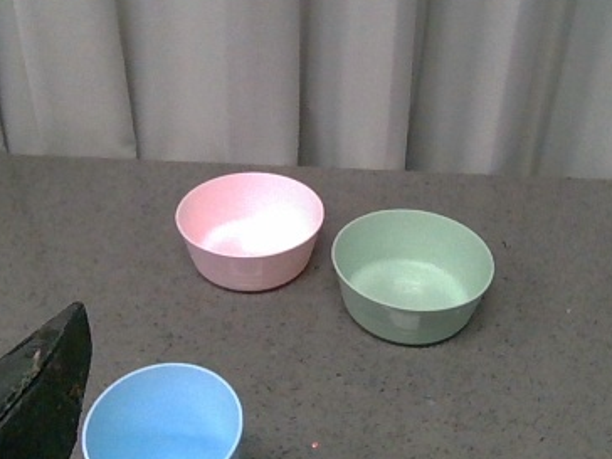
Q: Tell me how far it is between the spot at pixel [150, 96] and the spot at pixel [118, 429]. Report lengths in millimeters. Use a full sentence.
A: Measured point to point, the spot at pixel [150, 96] and the spot at pixel [118, 429] are 412 mm apart.
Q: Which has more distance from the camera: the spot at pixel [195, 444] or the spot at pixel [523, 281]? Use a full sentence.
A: Between the spot at pixel [523, 281] and the spot at pixel [195, 444], the object deeper in the scene is the spot at pixel [523, 281].
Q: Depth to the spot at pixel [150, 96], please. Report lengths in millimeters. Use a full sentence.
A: The estimated depth of the spot at pixel [150, 96] from the camera is 685 mm.
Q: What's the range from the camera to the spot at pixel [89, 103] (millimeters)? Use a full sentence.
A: Relative to the camera, the spot at pixel [89, 103] sits at a depth of 675 mm.
